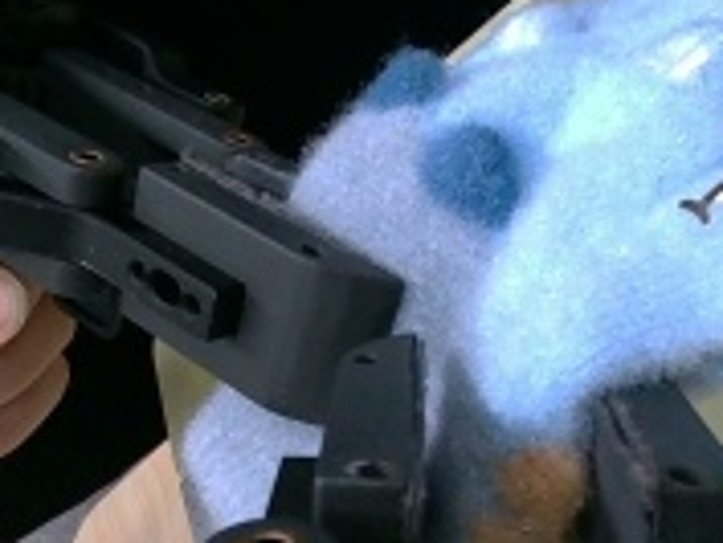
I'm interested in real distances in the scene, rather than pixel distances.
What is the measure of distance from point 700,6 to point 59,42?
0.388 feet

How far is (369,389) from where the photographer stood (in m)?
0.084

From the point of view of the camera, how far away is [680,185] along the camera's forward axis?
0.358 feet

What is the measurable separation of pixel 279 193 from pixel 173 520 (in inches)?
9.60

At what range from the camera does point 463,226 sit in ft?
0.399

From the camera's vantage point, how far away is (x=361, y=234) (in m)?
0.128

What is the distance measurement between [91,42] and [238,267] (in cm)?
8.8

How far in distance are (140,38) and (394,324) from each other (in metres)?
0.097

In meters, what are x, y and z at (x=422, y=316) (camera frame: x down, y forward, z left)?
(0.006, 0.122, -0.009)

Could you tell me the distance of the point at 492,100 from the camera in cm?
12.5

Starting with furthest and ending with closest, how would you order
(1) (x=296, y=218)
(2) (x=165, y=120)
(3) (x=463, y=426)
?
(2) (x=165, y=120) > (1) (x=296, y=218) > (3) (x=463, y=426)

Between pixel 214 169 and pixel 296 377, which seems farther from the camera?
pixel 214 169

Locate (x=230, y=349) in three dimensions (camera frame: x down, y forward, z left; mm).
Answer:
(11, 124, 18)

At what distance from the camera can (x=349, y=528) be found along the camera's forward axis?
7.0 centimetres

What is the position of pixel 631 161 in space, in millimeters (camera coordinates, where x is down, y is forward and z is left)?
(-14, 112, -34)

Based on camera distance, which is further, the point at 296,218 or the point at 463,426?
the point at 296,218

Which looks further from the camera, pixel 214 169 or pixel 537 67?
pixel 214 169

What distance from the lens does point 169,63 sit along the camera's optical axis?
7.21 inches

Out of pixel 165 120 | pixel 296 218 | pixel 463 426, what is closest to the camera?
pixel 463 426

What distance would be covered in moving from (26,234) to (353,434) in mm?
67

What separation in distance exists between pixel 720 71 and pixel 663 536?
0.226ft

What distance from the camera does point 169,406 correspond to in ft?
0.812

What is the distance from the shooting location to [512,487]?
10.4 centimetres
